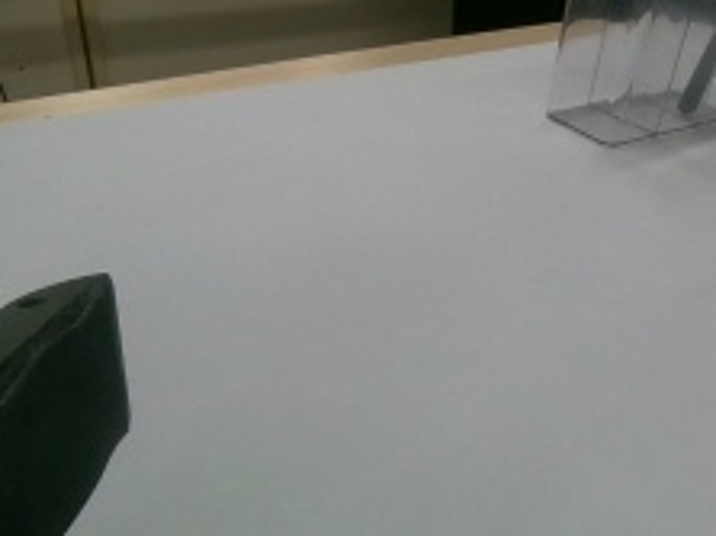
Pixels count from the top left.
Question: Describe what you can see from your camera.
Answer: I'm looking across a mostly empty, pale tabletop with a light wood-coloured edge at the back. A clear container with a dark stick-like item in it stands at the top right, and a dark gripper finger juts in from the lower left. Beyond the table there are beige panels and a dark area.

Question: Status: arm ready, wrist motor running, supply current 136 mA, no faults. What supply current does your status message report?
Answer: 136 mA

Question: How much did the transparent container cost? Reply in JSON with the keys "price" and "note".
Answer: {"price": null, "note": "The price can't be told from the photo."}

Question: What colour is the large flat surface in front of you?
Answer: It is a pale grey or white.

Question: Measure how far the surface at (467, 476) and the surface at (630, 332) are from each other.
Answer: Measured in 3D, the distance from the surface at (467, 476) to the surface at (630, 332) is 0.101 metres.

Question: Of the surface at (630, 332) and the surface at (467, 476), which sits deeper in the scene?
Answer: Between the surface at (467, 476) and the surface at (630, 332), the one that lies farther from the camera is the surface at (630, 332).

Question: Which object has the greater depth, the surface at (24, 248) or the box at (659, 46)?
Answer: Of the surface at (24, 248) and the box at (659, 46), the one sitting further away is the box at (659, 46).

